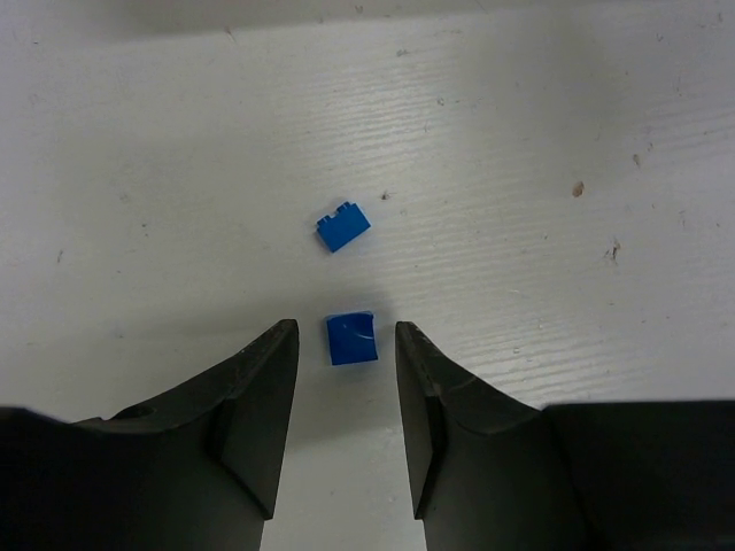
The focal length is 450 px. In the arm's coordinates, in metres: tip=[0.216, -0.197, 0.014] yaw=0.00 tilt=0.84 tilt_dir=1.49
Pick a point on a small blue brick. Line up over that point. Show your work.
Small blue brick: pixel (353, 340)
Spot straight below the gripper: (351, 328)
Offset right in the picture ≈ 0.001 m
Offset up in the picture ≈ -0.005 m
Picture right, in the arm's axes = (cos(yaw), sin(yaw)) = (cos(0.00), sin(0.00)) = (1.000, 0.000)
Picture up, in the arm's axes = (-sin(yaw), cos(yaw)) = (0.000, 1.000)
Move = offset right × picture right + offset up × picture up = 0.001 × (1.000, 0.000) + (-0.005) × (0.000, 1.000) = (0.001, -0.005) m
New position = tip + move = (0.216, -0.197) + (0.001, -0.005) = (0.217, -0.202) m
Length of the move = √(0.001² + (-0.005)²) = 0.005 m
Already lined up (within 0.02 m)? 0.005 < 0.02, so yes
